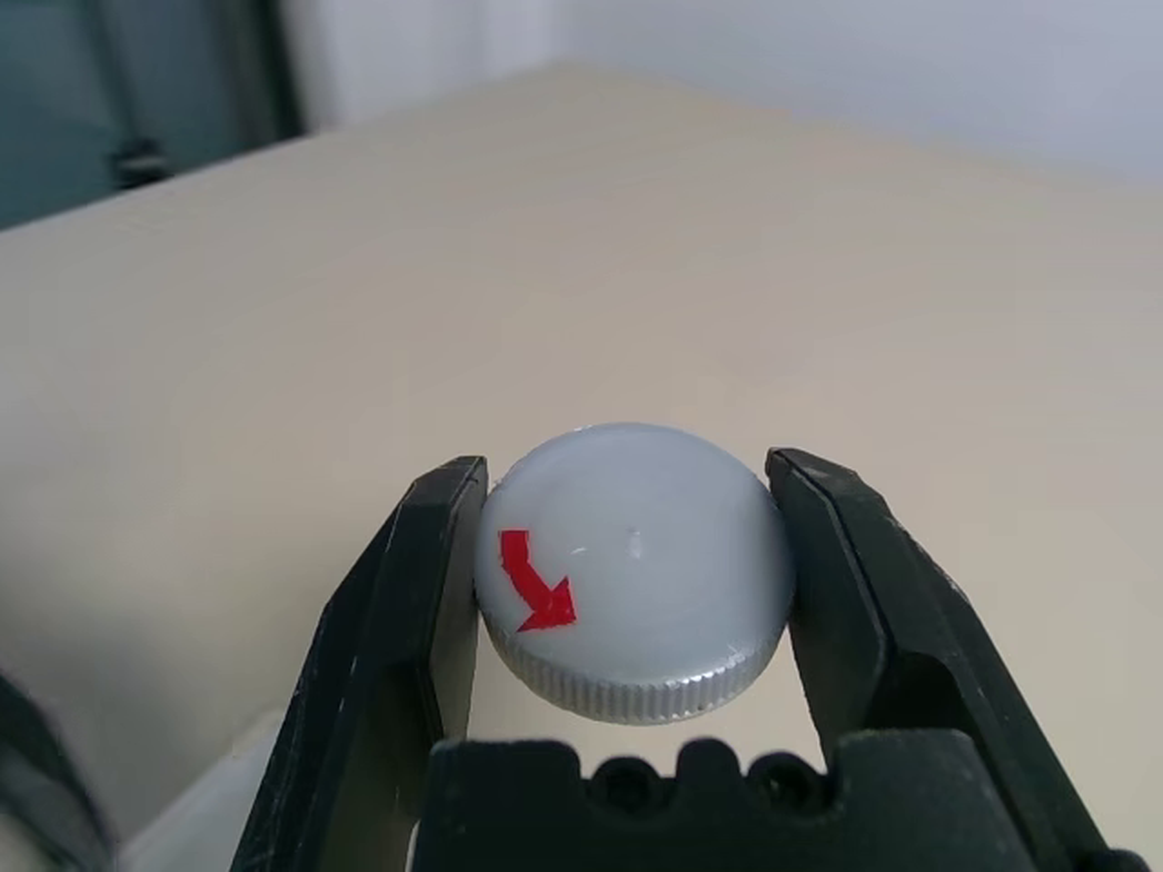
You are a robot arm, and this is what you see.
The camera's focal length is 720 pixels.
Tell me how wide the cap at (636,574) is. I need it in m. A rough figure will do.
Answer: 0.05 m
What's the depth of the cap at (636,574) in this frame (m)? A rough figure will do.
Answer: 0.10 m
